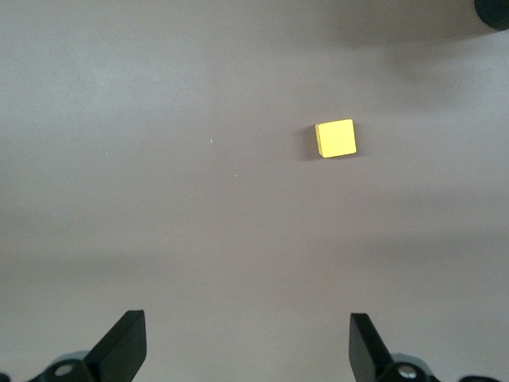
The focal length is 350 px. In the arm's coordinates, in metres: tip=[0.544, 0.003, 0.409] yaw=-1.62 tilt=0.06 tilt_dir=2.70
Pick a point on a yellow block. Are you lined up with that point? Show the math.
Yellow block: at (336, 137)
Spot straight below the gripper: (270, 187)
Error right in the image: about 0.098 m
Error up in the image: about 0.080 m
Image right, in the arm's axes = (cos(yaw), sin(yaw)) = (cos(-1.62), sin(-1.62)) = (-0.049, -0.999)
Image up, in the arm's axes = (-sin(yaw), cos(yaw)) = (0.999, -0.049)
Move = error right * image right + error up * image up = 0.098 * (-0.049, -0.999) + 0.080 * (0.999, -0.049) = (0.075, -0.102) m
Goal = tip + move = (0.544, 0.003) + (0.075, -0.102) = (0.619, -0.099) m
Length of the move = sqrt(0.075^2 + (-0.102)^2) = 0.127 m
Lined up (within 0.02 m)? 0.127 >= 0.02, so no
